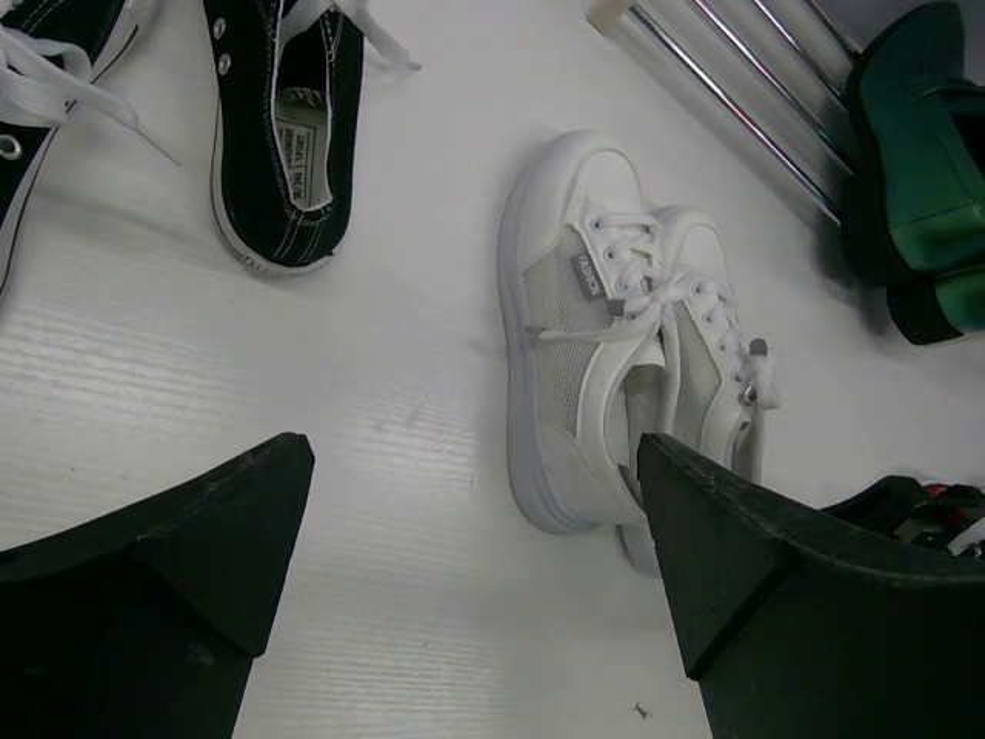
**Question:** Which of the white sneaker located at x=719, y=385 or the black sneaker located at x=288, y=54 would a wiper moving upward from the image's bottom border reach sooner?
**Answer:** The white sneaker

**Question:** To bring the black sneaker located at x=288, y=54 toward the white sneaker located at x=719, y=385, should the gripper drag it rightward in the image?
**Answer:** Yes

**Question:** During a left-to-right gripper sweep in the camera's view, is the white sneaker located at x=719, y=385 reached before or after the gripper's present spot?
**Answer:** After

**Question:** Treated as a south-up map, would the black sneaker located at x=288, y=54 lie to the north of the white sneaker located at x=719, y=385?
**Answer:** No

